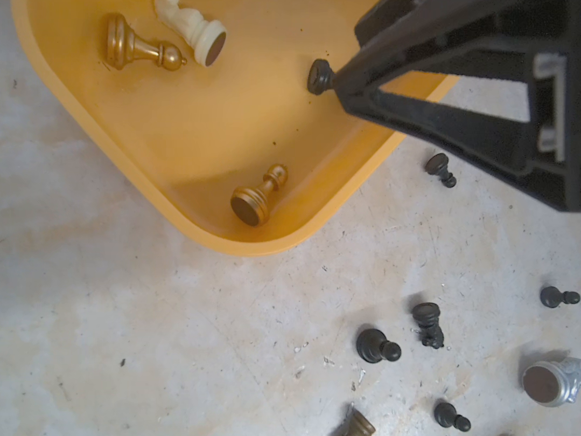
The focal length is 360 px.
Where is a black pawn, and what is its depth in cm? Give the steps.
Position in the image: (377, 350)
Edge pixels: (359, 334), (392, 361)
Size in the image = √((392 − 359)² + (361 − 334)²) = 43 px
True size ≈ 2.7 cm
Distance from the camera = focal length × true size / size in the image = 360 × 2.7 / 43 = 22.6 cm
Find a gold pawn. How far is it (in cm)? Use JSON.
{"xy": [126, 46], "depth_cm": 19.6}
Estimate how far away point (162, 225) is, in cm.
21.1
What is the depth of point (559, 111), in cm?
7.8
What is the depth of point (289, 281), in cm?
22.8
